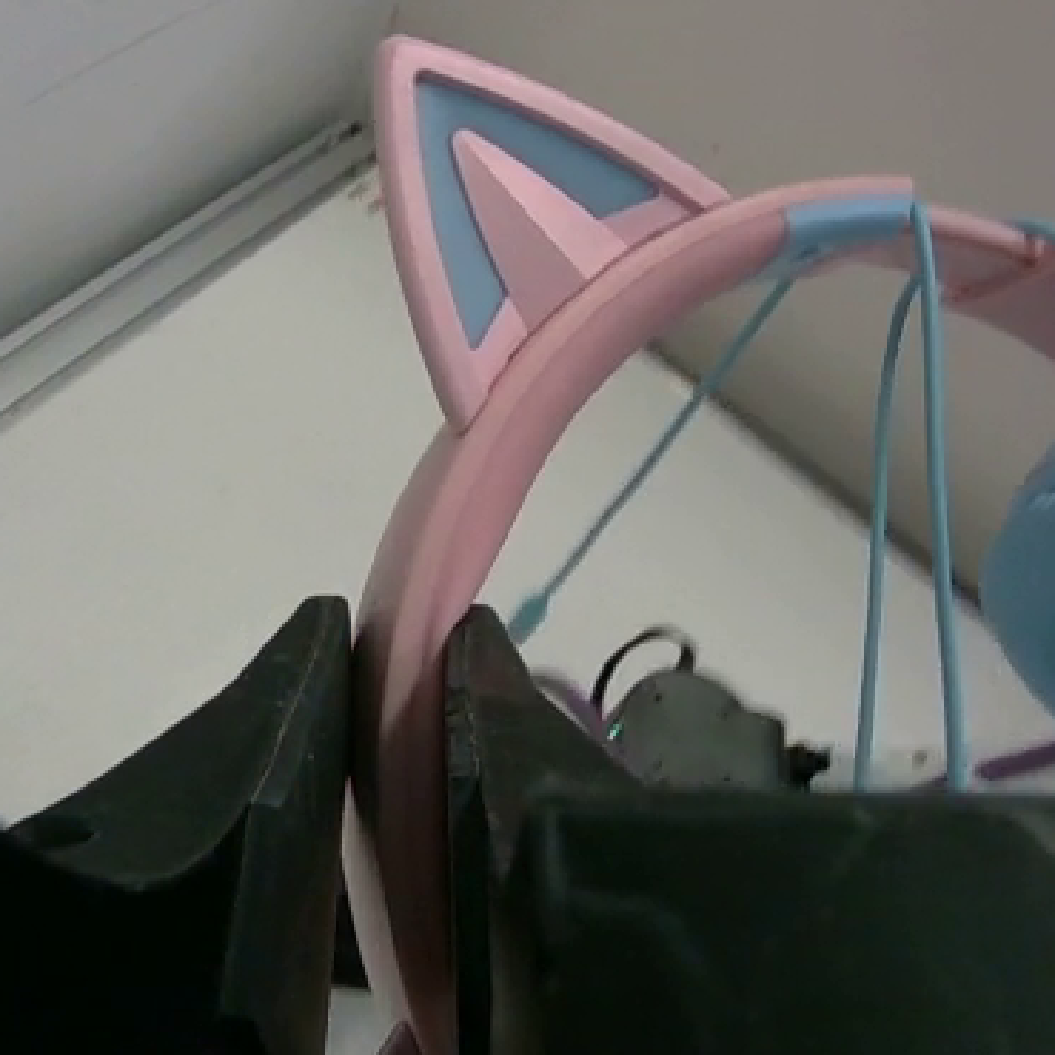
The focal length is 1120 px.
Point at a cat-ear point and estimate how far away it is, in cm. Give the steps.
Position in the image: (523, 192)
Endpoints: (378, 63), (575, 292)
Span in pixels = √((575 - 378)² + (292 - 63)²) = 302 px
Physical span ≈ 3.8 cm
Distance from the camera = focal length · physical span / span in pixels = 1120 · 3.8 / 302 = 14.1 cm
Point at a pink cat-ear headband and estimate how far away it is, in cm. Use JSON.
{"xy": [554, 240], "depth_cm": 14.4}
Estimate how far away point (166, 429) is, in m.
0.691
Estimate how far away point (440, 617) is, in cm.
13.0
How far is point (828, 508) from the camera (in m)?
0.850
